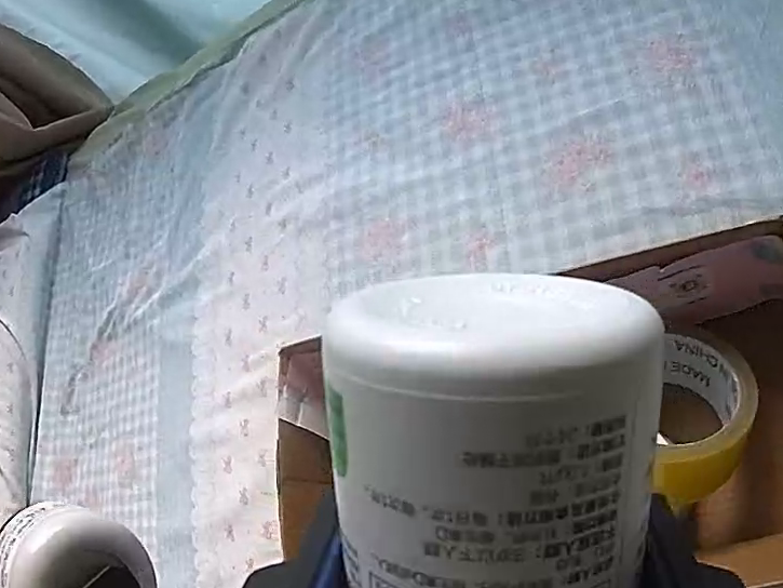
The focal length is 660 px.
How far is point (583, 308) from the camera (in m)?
0.088
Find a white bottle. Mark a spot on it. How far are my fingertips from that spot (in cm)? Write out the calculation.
Where the fingertips would meet: pixel (493, 525), depth ≈ 12.9 cm
White bottle: pixel (494, 470), depth ≈ 7.6 cm
Forward = object depth − fingertip depth = 7.6 − 12.9 = -5.3 cm
Right of the fingertips ≈ 0.0 cm
Down from the fingertips ≈ -2.2 cm
Straight-line distance = √(forward² + right² + down²) = √((-5.3)² + 0.0² + (-2.2)²) = 5.7 cm
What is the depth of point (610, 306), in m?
0.089
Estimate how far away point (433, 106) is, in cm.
54.6
